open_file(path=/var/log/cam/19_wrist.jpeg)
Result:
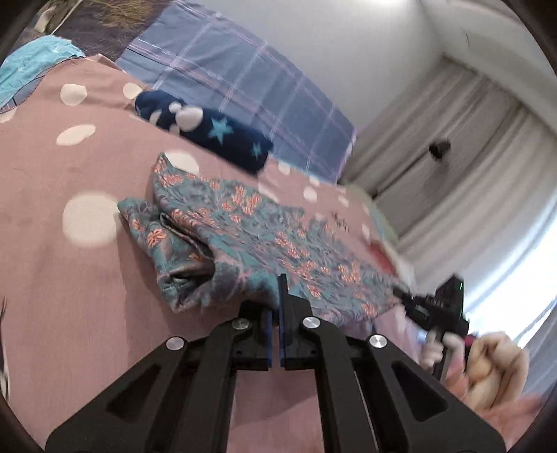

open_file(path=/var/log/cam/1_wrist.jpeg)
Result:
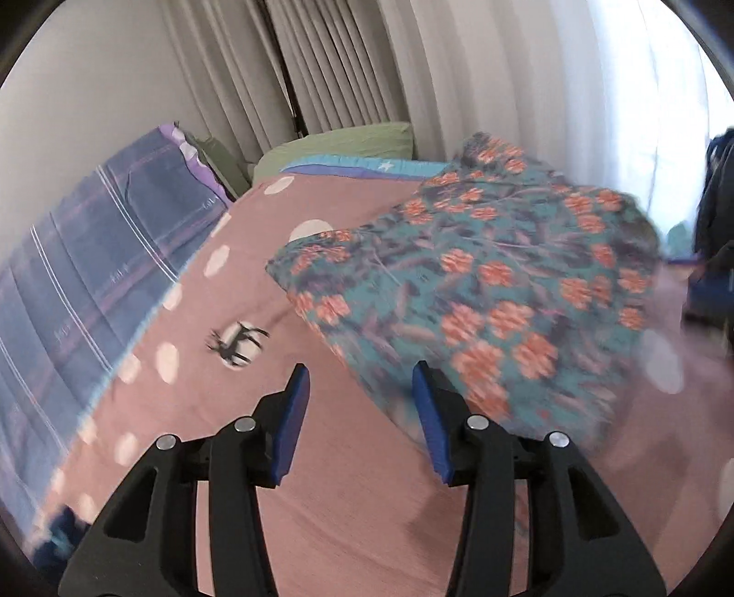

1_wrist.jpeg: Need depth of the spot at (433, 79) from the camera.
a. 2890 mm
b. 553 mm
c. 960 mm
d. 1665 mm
b
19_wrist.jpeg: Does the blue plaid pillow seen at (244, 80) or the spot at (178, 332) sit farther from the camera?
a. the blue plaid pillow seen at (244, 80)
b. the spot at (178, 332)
a
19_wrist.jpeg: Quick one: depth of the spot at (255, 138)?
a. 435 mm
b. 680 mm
a
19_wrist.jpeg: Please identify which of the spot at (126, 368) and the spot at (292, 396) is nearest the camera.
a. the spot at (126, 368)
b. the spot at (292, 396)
a
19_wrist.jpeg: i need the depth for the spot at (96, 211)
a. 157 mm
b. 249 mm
a
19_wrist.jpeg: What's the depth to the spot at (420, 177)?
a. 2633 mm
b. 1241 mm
b
